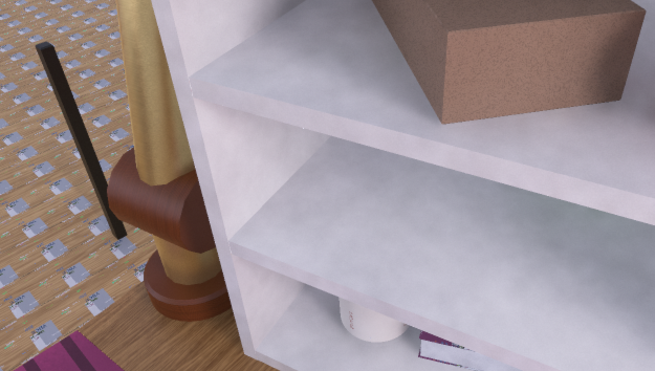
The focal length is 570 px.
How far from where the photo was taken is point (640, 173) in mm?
280

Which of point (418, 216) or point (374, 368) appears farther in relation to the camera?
point (374, 368)

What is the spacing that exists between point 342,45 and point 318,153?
0.579 feet

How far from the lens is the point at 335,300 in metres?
0.62

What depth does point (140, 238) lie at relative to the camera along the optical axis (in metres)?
2.12

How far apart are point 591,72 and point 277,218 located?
28.5cm

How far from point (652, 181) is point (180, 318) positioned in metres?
0.50

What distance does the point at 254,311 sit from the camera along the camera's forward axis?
559 millimetres

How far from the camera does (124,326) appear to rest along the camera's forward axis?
2.096ft

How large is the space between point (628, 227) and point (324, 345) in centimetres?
30.6

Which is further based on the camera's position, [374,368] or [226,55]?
[374,368]

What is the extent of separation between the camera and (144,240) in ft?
6.92

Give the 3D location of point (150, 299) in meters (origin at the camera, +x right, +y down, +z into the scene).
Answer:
(-0.197, 0.127, 0.654)

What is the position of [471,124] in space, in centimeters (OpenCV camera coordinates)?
(8.2, -3.5, 32.4)

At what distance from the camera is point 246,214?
19.65 inches

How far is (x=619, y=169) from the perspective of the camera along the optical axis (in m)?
0.28

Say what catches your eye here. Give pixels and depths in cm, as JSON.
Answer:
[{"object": "box", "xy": [497, 19], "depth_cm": 29.8}]
